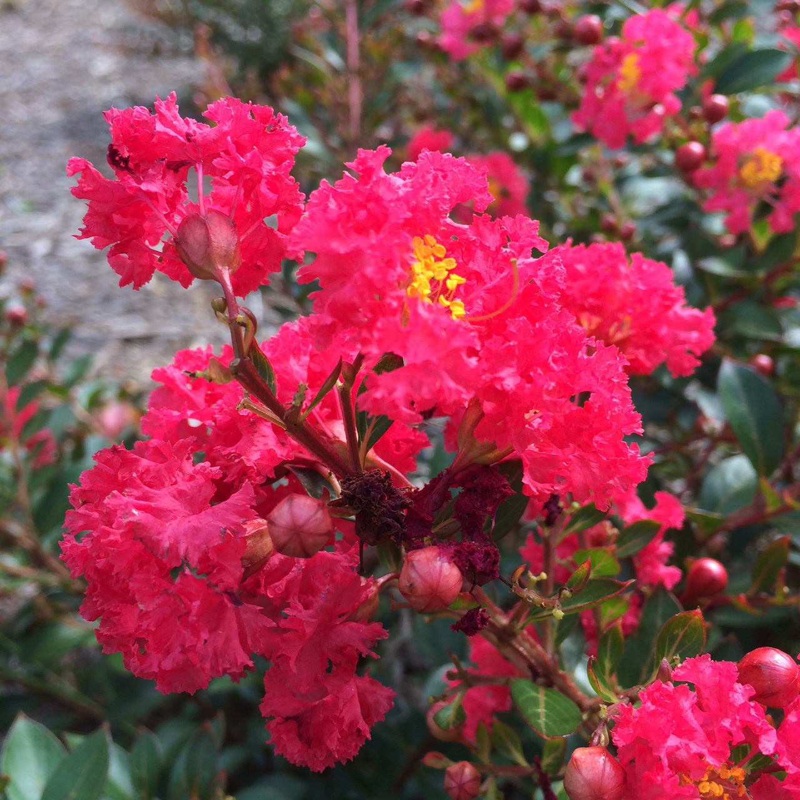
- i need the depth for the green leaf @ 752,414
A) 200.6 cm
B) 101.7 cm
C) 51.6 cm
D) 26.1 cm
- D
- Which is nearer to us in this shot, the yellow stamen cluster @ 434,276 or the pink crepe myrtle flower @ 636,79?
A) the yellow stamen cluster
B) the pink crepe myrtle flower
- A
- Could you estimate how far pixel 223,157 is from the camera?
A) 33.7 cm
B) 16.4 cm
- B
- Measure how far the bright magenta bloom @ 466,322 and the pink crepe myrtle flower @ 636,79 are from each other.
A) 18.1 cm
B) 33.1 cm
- A
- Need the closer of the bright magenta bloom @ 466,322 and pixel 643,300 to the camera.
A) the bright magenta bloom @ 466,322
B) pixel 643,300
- A
